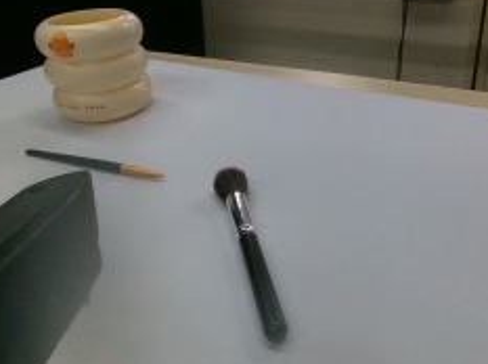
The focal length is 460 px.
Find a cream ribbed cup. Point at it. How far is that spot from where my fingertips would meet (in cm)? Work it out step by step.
Where the fingertips would meet: pixel (311, 182), depth ≈ 11.2 cm
Cream ribbed cup: pixel (91, 63), depth ≈ 43.2 cm
Ahead = object depth - fingertip depth = 43.2 - 11.2 = 32.0 cm
Right of the fingertips ≈ -18.4 cm
Down from the fingertips ≈ -9.4 cm
Straight-line distance = √(ahead² + right² + down²) = √(32.0² + (-18.4)² + (-9.4)²) = 38.1 cm
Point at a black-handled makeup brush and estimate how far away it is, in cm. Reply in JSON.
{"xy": [250, 252], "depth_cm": 25.9}
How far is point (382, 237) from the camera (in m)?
0.279
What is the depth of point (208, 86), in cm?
54.2
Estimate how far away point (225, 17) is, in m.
1.828
